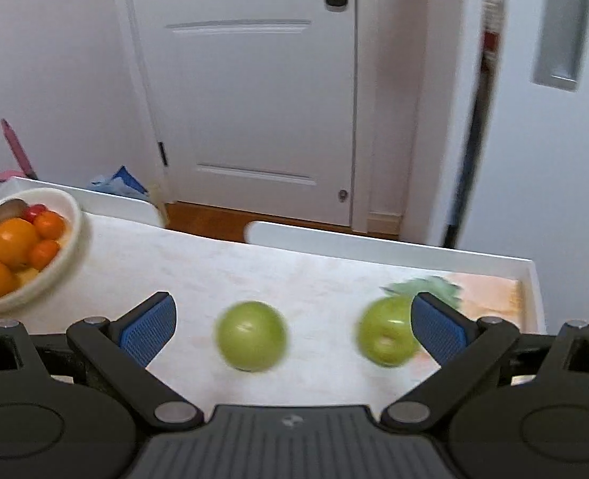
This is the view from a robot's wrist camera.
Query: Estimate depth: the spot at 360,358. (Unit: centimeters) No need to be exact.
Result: 31cm or so.
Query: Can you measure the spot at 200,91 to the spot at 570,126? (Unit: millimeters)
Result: Roughly 1217mm.
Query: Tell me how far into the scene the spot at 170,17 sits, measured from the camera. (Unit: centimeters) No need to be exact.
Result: About 111cm from the camera.
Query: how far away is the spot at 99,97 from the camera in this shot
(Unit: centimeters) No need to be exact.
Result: Maybe 117cm.
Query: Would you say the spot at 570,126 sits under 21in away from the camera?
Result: Yes
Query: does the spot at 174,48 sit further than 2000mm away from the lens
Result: No
